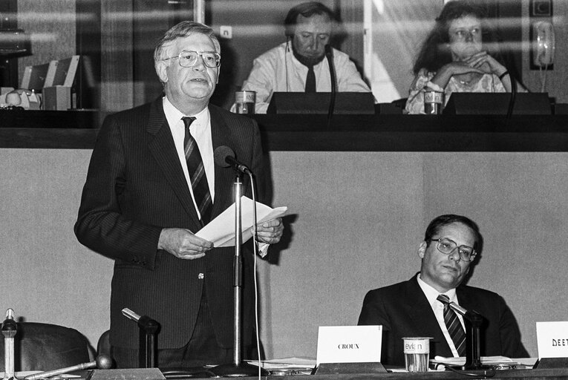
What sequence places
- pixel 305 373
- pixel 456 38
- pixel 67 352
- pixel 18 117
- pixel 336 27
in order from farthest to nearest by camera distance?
1. pixel 336 27
2. pixel 456 38
3. pixel 18 117
4. pixel 67 352
5. pixel 305 373

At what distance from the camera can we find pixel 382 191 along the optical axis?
7.64m

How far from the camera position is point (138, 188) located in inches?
196

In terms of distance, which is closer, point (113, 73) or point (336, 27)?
point (113, 73)

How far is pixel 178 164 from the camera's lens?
501 cm

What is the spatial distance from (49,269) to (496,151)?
185 cm

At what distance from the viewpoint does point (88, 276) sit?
23.6 ft

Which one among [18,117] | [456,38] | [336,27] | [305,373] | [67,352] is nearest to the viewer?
[305,373]

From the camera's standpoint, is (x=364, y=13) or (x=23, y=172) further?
(x=364, y=13)

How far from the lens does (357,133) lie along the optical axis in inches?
299

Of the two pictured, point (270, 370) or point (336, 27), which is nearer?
point (270, 370)

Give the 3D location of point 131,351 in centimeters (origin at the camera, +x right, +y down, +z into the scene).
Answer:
(-38, 40, 479)

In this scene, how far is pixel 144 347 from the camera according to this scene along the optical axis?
4426 millimetres

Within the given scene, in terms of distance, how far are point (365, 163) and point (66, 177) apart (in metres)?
1.20

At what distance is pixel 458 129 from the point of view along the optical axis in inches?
300

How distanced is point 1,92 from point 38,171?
5.55 feet

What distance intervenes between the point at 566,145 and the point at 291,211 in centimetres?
114

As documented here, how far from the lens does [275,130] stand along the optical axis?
7477mm

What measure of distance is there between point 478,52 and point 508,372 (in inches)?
207

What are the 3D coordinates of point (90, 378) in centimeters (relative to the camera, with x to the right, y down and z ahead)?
(-37, 36, 374)

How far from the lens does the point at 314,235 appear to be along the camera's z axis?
24.6 feet

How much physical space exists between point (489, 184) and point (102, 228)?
3.17 m

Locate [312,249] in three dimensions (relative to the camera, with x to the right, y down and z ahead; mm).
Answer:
(111, 230, 7492)
